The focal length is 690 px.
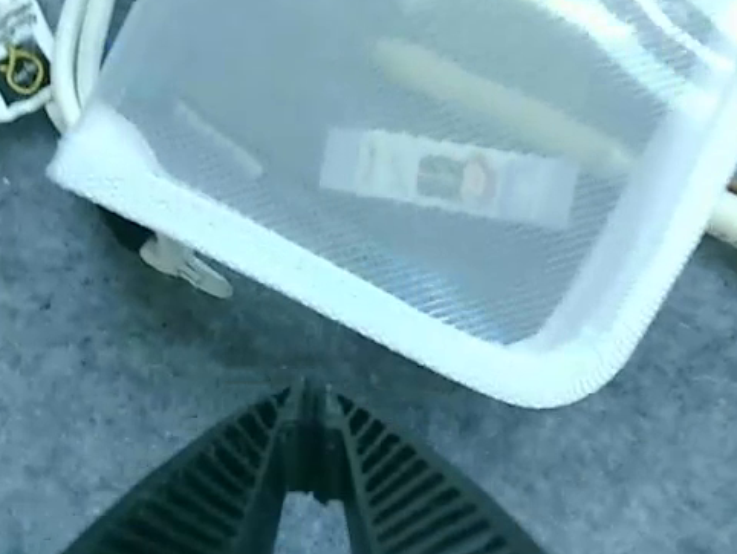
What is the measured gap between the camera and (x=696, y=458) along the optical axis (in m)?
0.172

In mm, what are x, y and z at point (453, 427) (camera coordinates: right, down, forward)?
(22, 39, 178)

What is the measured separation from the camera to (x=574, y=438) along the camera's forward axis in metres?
0.175

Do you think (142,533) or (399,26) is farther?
(399,26)

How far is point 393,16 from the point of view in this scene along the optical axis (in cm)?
17.5

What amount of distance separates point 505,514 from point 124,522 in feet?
0.164

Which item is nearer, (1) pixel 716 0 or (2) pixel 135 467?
(1) pixel 716 0

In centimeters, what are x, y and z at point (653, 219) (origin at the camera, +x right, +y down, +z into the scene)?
(6.0, -1.2, 14.7)

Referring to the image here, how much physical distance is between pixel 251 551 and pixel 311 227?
0.328 feet

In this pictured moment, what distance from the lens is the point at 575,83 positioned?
0.171 meters

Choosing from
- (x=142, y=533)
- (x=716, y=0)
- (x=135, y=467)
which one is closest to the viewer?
(x=142, y=533)

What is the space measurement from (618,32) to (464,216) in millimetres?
58

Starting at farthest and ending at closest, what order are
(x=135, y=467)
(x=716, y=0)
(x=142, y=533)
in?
(x=135, y=467), (x=716, y=0), (x=142, y=533)

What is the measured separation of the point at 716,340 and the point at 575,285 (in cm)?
4.0

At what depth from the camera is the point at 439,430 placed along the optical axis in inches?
7.04

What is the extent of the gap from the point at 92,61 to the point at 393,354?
0.353ft

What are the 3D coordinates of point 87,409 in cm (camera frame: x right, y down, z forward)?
(-7.7, 3.6, 18.9)

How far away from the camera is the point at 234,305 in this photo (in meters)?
0.183

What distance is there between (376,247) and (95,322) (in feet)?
0.262

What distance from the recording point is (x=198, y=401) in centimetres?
18.6

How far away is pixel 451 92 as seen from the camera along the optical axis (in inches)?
6.86

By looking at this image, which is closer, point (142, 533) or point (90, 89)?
point (142, 533)

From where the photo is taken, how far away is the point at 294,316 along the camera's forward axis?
0.182 meters
